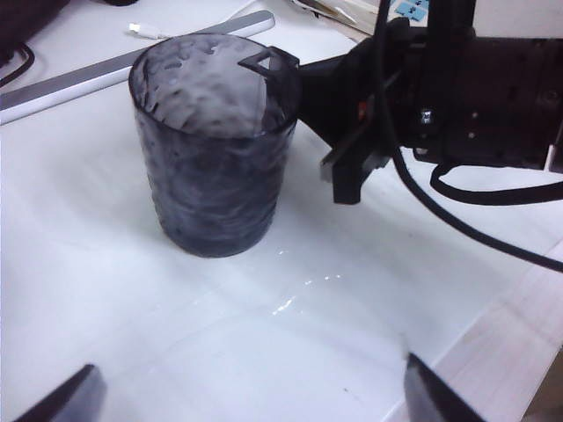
quick q: the surface at <189, 115> under 120 mm from the cam?

no

What's the distance from my viewpoint to the surface at <403, 58>? Reply in plain English.

About 188 mm from the camera.

Compared with the surface at <161, 296>, is the surface at <13, 32> closer to the camera?

no

How far into the scene is the surface at <377, 43>, counting from the camera? Reply in plain English.

Looks like 178 mm.

Q: distance between the surface at <58, 200> and the surface at <53, 403>? Reply in plain English.

The distance is about 196 mm.

Could you estimate how far the surface at <58, 200> is from the camera? Reply in plain English.

245 mm or so.

From where this photo was taken, how far away is the surface at <53, 403>? Reply in plain English.

It's about 79 mm away.

